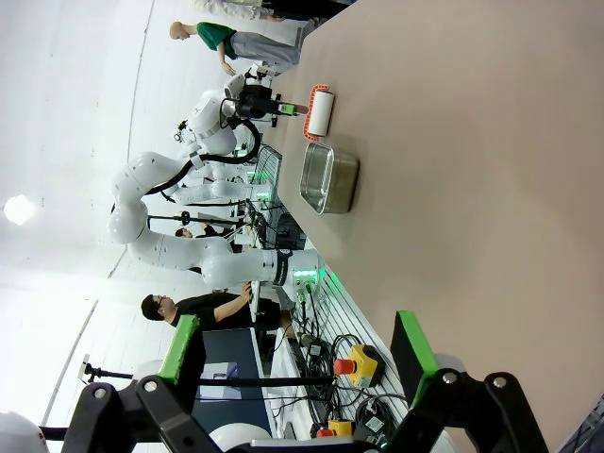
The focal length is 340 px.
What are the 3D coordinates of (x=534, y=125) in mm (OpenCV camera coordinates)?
(213, -98, 255)

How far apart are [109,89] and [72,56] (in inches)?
26.68

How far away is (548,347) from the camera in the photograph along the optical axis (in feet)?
0.73

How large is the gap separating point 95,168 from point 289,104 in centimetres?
345.1

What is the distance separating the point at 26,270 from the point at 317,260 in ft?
11.98

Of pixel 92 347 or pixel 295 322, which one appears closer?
pixel 295 322

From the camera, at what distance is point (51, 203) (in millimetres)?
3283

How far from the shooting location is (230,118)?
921 mm

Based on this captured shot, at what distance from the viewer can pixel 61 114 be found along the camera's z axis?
10.028 feet

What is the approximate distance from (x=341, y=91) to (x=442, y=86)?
0.38 m

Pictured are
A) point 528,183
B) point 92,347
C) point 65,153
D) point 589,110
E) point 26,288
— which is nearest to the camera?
point 589,110

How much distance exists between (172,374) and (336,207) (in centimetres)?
54.4

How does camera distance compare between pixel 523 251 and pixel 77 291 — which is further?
pixel 77 291

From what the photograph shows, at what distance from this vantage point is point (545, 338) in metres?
0.23

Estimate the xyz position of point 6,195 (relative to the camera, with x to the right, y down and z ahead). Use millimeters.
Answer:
(-3603, -444, 3036)

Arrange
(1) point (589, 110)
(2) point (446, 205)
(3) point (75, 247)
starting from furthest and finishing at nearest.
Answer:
(3) point (75, 247) > (2) point (446, 205) > (1) point (589, 110)

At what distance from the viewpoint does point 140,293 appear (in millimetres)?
3210

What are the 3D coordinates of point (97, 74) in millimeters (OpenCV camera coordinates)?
(-2287, -1765, 3068)

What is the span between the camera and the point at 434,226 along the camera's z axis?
15.73 inches

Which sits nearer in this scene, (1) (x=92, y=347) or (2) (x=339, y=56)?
(2) (x=339, y=56)

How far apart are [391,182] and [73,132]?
12.964 ft

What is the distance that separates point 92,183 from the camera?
11.171 ft

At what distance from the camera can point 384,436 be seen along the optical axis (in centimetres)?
64.0
